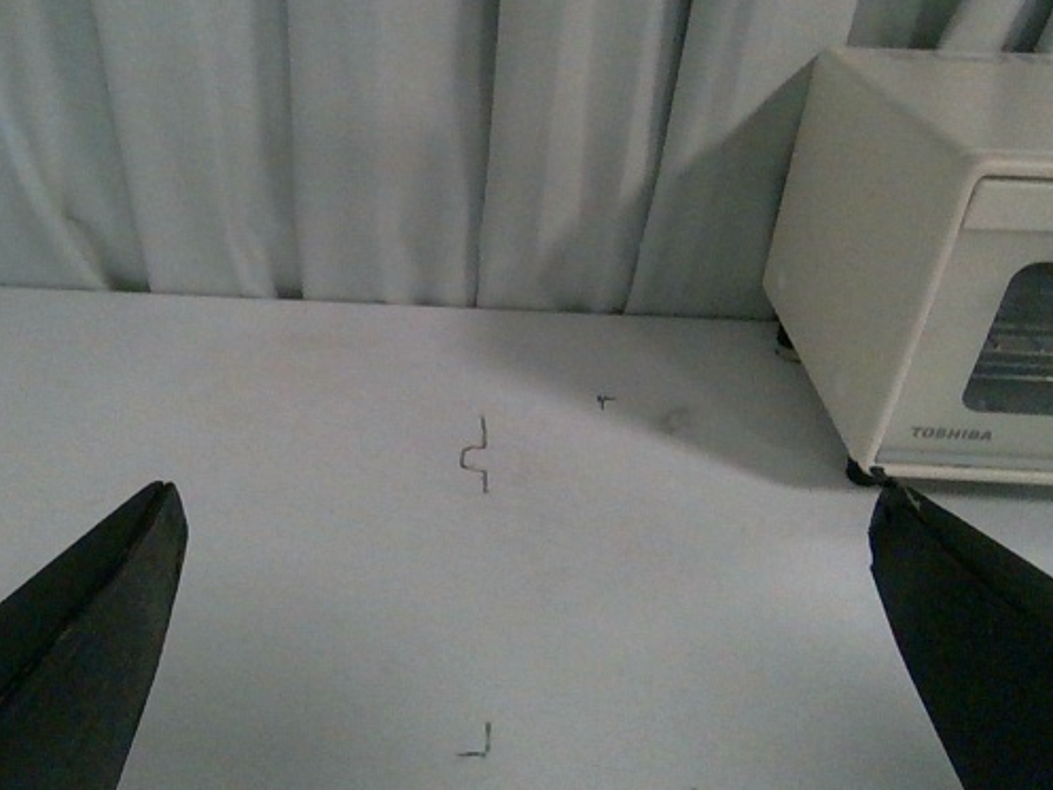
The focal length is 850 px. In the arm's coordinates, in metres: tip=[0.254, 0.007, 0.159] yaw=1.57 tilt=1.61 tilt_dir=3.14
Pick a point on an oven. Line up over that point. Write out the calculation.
Oven: pixel (952, 267)
Going straight down, the gripper lands: below the image
Offset right in the image ≈ 0.233 m
Offset up in the image ≈ 0.267 m
Image right, in the arm's axes = (cos(yaw), sin(yaw)) = (cos(1.57), sin(1.57)) = (0.001, 1.000)
Image up, in the arm's axes = (-sin(yaw), cos(yaw)) = (-1.000, 0.001)
Move = offset right × image right + offset up × image up = 0.233 × (0.001, 1.000) + 0.267 × (-1.000, 0.001) = (-0.267, 0.233) m
Target = tip + move = (0.254, 0.007) + (-0.267, 0.233) = (-0.013, 0.240) m
Length of the move = √((-0.267)² + 0.233²) = 0.354 m
Lined up already (within 0.02 m)? 0.354 ≥ 0.02, so no
